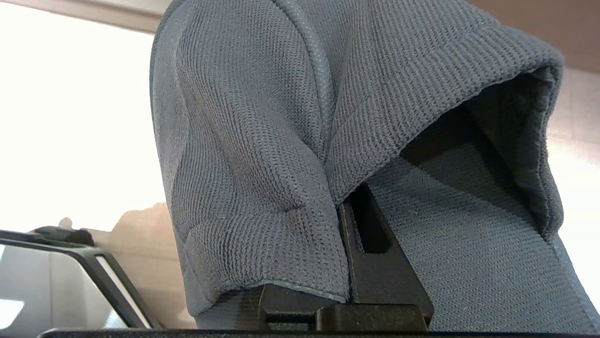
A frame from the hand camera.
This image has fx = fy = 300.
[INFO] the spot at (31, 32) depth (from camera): 0.592 m.
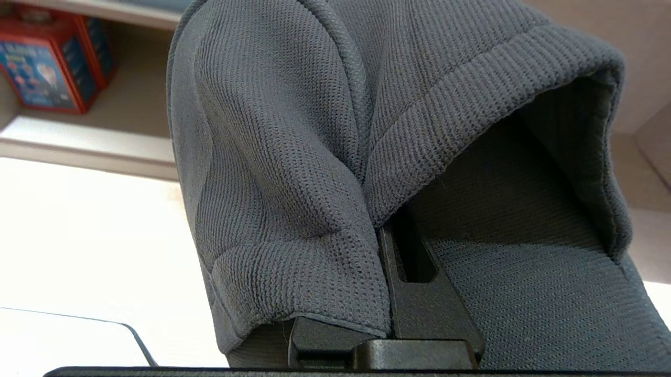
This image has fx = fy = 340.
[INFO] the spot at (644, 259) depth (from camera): 0.954 m.
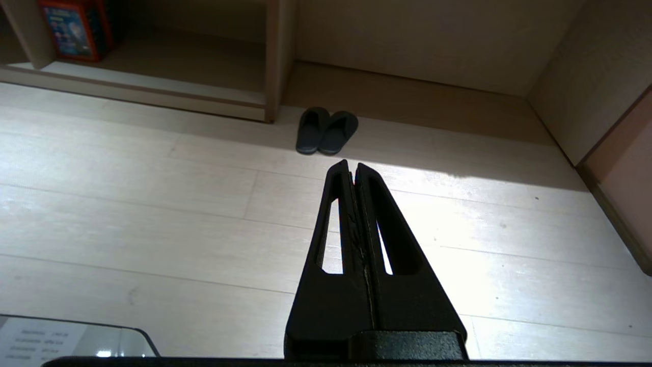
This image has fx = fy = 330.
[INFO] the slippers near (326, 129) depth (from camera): 1.186 m.
